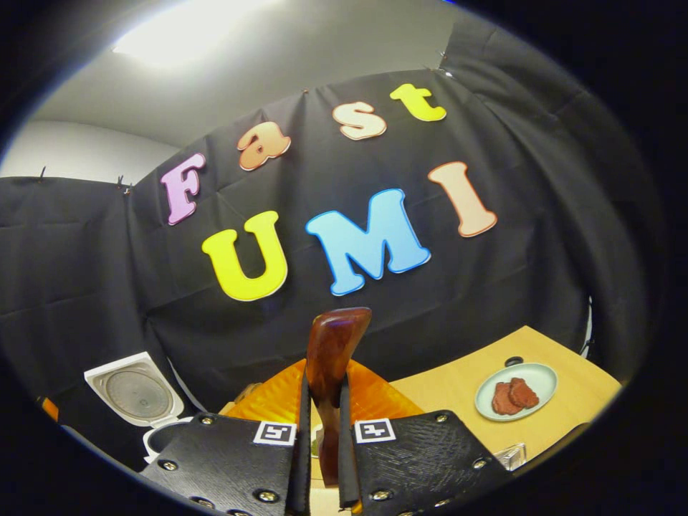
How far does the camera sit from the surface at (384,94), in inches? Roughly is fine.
Around 28 in

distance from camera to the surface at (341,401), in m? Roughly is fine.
Around 0.09 m

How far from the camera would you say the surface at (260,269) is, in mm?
Around 754 mm

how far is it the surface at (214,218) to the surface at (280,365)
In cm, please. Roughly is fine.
Around 68 cm

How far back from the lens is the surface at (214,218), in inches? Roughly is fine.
Around 31 in

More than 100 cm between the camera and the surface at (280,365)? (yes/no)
No

